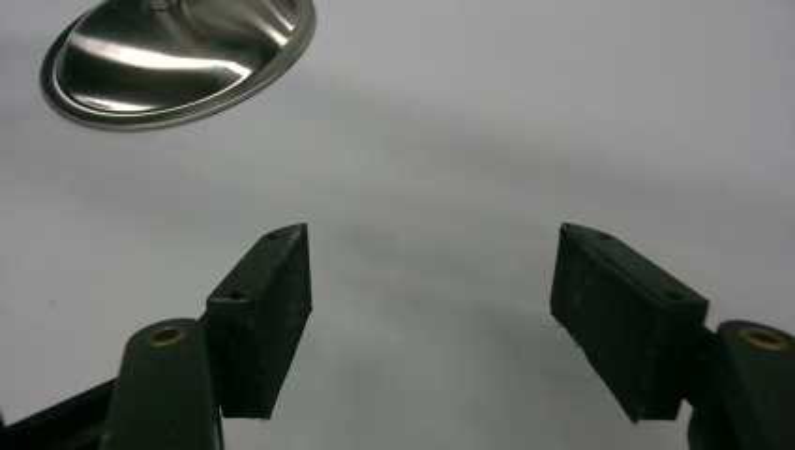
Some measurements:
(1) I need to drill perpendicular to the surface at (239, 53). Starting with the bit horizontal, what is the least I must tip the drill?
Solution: 81 degrees.
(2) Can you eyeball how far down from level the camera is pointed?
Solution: 57 degrees.
